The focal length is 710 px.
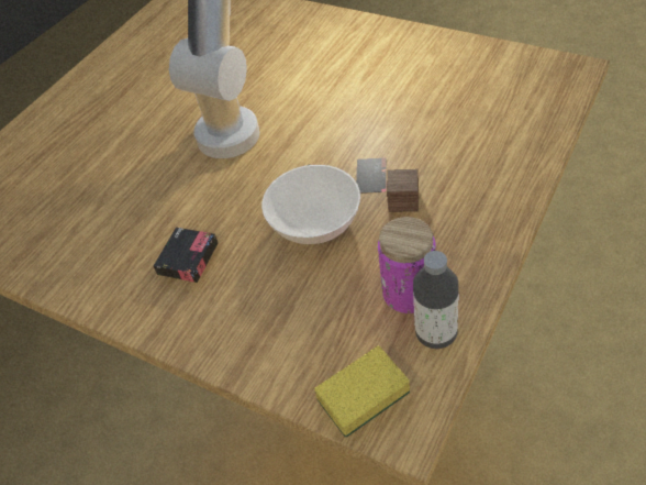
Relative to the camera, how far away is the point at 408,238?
3.274ft

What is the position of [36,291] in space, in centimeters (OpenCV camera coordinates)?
(-47.4, 8.2, 120.3)

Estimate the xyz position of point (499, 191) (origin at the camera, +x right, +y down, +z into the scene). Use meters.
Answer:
(0.304, -0.087, 1.216)

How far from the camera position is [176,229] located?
121.9 cm

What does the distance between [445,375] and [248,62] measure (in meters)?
0.860

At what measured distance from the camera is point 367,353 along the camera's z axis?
39.72 inches

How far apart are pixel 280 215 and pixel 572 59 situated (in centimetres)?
69.3

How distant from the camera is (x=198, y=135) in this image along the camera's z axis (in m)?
1.355

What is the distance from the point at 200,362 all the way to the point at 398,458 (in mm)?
327

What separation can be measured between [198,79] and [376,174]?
13.89 inches

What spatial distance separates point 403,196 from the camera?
118.3 centimetres

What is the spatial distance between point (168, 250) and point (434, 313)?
1.546 feet

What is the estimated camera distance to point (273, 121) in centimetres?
140.9

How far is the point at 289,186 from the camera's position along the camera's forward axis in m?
1.235

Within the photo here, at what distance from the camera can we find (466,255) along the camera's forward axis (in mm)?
1138

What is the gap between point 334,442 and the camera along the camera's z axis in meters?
0.974

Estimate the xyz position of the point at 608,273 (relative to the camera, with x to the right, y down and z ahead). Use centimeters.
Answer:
(86.7, 9.4, 214.4)
